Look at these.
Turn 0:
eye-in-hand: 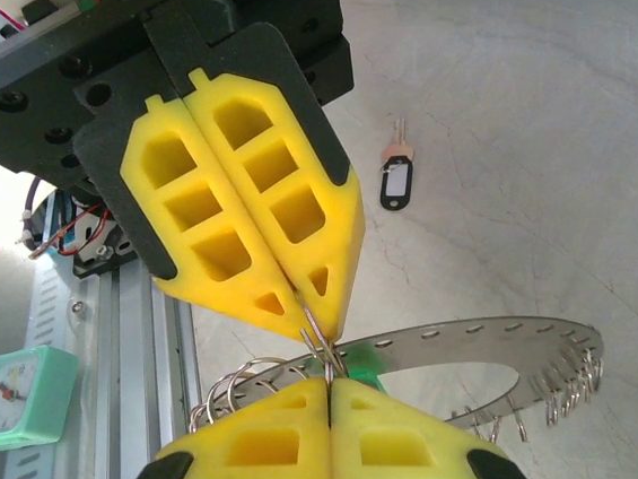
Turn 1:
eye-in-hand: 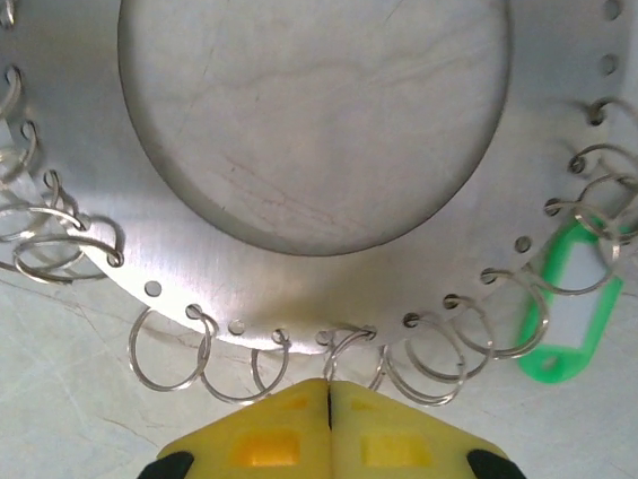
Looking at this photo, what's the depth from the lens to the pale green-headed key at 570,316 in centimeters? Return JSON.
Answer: {"estimate_cm": 12.2}
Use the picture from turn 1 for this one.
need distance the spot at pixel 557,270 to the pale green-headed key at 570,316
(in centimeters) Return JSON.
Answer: {"estimate_cm": 1.5}
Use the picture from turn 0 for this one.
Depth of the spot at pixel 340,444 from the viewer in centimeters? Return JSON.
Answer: {"estimate_cm": 6.5}
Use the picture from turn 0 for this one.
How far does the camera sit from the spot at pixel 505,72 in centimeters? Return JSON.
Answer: {"estimate_cm": 36.0}
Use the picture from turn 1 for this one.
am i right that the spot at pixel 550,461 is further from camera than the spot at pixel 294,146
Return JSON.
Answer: {"estimate": true}
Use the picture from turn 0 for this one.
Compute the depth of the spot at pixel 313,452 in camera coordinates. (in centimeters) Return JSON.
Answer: {"estimate_cm": 6.3}
